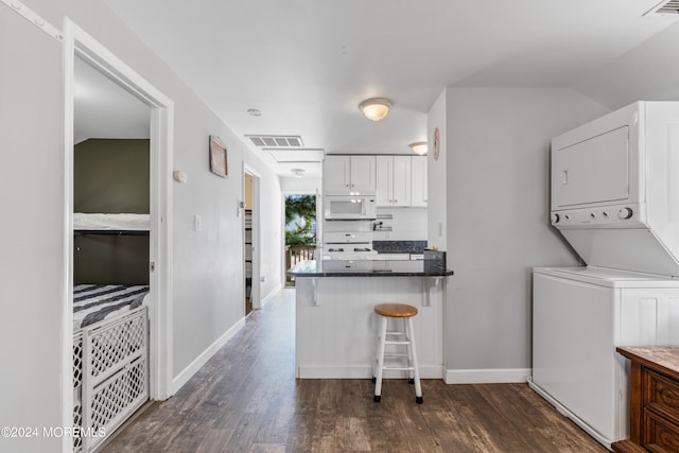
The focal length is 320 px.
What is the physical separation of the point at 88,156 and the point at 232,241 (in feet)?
5.50

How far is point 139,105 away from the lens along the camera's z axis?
2.64m

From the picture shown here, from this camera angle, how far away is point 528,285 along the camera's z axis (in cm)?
253

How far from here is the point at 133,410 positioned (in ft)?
6.71

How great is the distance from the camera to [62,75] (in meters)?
1.35

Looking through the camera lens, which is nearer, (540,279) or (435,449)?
(435,449)

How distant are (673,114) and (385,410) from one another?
237 centimetres

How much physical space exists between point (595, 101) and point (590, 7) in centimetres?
120

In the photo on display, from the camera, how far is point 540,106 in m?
2.55

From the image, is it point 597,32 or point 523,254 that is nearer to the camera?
point 597,32

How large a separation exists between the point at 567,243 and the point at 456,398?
1474 millimetres

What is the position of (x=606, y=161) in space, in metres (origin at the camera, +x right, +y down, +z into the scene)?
(1.60, -0.39, 1.92)

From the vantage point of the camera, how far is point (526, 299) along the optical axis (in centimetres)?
253

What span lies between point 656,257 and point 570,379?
2.90ft

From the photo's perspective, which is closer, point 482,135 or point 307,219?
point 482,135

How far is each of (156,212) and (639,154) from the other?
2.91 metres

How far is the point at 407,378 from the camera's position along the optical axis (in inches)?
102

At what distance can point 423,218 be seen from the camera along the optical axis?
5.16 meters

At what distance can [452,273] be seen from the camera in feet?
8.00

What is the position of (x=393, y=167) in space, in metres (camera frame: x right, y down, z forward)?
(0.80, -0.89, 4.80)

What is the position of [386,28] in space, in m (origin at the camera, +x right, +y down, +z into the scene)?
(0.26, -1.10, 1.79)

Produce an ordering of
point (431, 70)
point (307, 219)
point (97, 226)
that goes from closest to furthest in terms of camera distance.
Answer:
point (431, 70) → point (97, 226) → point (307, 219)

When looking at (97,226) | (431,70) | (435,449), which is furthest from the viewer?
(97,226)
